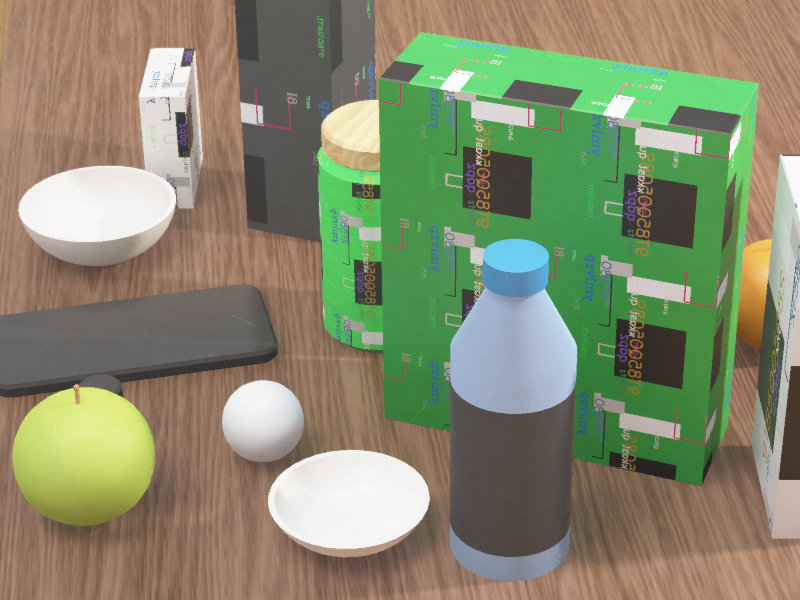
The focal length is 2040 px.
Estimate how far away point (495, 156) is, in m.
0.996
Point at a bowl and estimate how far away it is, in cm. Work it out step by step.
Location: (98, 213)
Edge pixels: (20, 216), (171, 216)
Size in the image = 171 - 20 = 151 px
True size ~ 9.3 cm
Depth = focal length * true size / size in the image = 2040 * 9.3 / 151 = 125.6 cm
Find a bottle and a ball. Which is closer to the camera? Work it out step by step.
Bottle: at (512, 421), depth ~ 93.9 cm
Ball: at (262, 421), depth ~ 104.7 cm
Depths: 93.9 < 104.7
Closer to the camera: bottle
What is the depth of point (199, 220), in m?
1.293
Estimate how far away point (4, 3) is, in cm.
308.3
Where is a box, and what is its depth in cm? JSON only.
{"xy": [604, 220], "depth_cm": 99.2}
